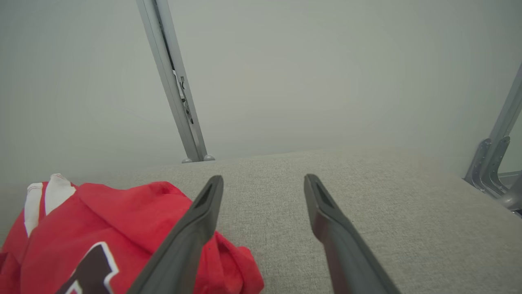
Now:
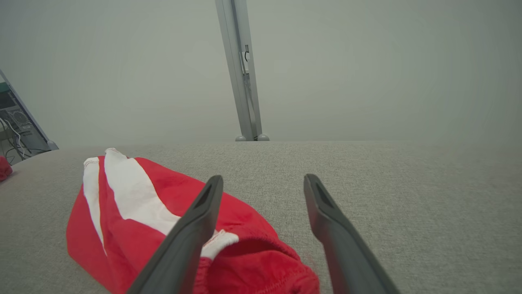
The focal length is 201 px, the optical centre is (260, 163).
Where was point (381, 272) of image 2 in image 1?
on the gripper
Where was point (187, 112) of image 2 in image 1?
[129, 139]
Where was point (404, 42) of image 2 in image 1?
[313, 70]
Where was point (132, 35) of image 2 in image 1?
[65, 69]
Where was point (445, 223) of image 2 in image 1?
hidden
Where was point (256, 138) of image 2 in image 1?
[201, 159]
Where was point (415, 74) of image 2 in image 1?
[326, 95]
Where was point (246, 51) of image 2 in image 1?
[182, 81]
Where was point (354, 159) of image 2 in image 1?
[269, 169]
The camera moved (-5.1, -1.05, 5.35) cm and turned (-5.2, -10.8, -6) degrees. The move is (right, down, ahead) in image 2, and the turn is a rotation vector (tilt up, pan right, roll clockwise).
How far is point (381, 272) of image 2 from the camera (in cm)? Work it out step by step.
Same point in image 1: it moves with the camera, so can't triangulate
Depth ≈ 5.6 cm
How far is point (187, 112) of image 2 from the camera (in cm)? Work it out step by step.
Same point in image 1: (129, 139)
Lens distortion: small
With the camera's turn undone = (129, 139) rotated by (5.2, 10.8, 6) degrees = (180, 113)
Disparity in x = 180 − 187 = -7 px, too small to triangulate
Depth ≈ 67.0 cm
